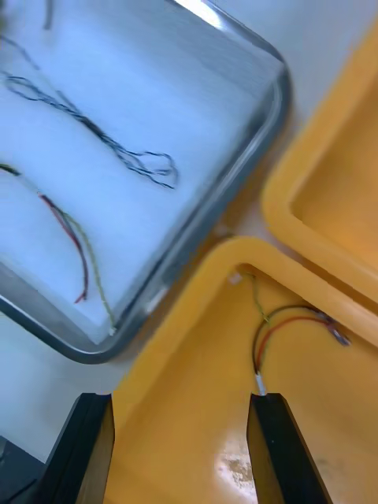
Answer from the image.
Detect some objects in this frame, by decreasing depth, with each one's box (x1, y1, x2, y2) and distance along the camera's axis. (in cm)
- yellow plastic tray: [106, 238, 378, 504], 26.4 cm
- red and black wire: [0, 163, 89, 303], 24.6 cm
- metal tray: [0, 3, 291, 364], 24.2 cm
- red and black wire: [252, 305, 350, 375], 23.8 cm
- twisted black wire bundle: [0, 35, 179, 189], 23.2 cm
- yellow plastic tray: [263, 20, 378, 313], 22.6 cm

